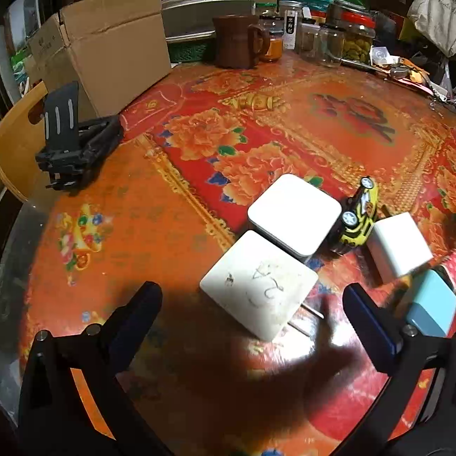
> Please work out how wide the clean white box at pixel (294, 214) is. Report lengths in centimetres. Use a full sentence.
A grasp on the clean white box at pixel (294, 214) requires a jaw opening of about 4.9 cm.
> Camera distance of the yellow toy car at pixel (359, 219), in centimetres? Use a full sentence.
Measured from the camera, the yellow toy car at pixel (359, 219) is 13.2 cm away.
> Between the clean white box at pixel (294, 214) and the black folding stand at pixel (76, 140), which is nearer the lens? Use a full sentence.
Out of the black folding stand at pixel (76, 140) and the clean white box at pixel (294, 214), closest to the camera is the clean white box.
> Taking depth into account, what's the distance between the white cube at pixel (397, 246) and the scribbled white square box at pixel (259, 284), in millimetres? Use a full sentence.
The distance from the white cube at pixel (397, 246) to the scribbled white square box at pixel (259, 284) is 101 mm.
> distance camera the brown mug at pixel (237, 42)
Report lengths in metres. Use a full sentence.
The brown mug at pixel (237, 42) appears at a camera distance of 0.308 m.
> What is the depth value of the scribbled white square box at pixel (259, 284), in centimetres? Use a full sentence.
In this image, the depth of the scribbled white square box at pixel (259, 284) is roughly 11.6 cm.
